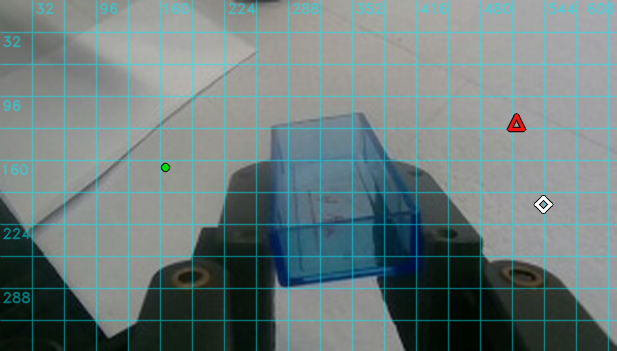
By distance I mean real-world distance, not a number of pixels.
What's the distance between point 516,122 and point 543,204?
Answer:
about 4.3 cm
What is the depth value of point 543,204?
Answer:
about 20.0 cm
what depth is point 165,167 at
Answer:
about 22.9 cm
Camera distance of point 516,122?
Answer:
about 22.4 cm
